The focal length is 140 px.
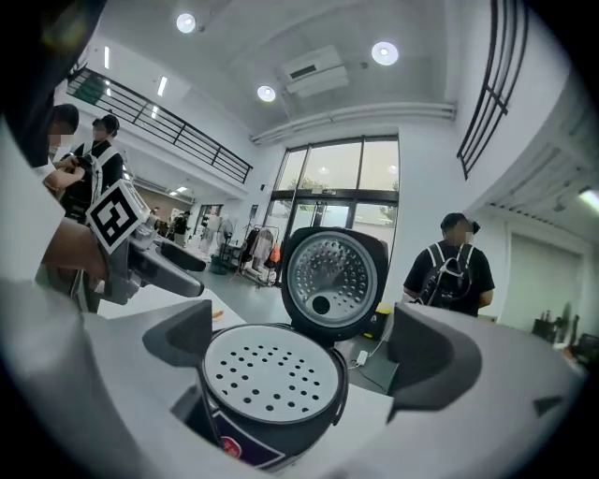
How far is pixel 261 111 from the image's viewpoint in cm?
392.1

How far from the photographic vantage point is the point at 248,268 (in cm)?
401.3

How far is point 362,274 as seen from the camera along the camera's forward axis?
0.289m

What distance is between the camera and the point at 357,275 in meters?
0.296

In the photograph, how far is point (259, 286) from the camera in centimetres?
329.9

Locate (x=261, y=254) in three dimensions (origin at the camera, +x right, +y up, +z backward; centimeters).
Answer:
(-102.7, -49.6, -362.9)

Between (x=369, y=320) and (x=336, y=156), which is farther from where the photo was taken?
(x=336, y=156)

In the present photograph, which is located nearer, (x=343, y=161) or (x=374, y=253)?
(x=374, y=253)

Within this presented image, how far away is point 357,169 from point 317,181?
1.092 m

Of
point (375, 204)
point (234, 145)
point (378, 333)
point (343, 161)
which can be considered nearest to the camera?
point (378, 333)

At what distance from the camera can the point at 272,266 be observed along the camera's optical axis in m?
3.470

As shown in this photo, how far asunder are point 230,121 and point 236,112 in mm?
354

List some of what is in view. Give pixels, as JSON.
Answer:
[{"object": "tray", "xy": [269, 374]}]

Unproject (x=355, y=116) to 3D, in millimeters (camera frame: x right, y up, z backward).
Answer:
(1376, 3020, -2792)

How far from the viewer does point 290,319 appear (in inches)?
82.43

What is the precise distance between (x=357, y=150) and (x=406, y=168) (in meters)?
1.408

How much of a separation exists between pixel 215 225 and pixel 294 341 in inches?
203.10

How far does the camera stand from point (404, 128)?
95.13 inches
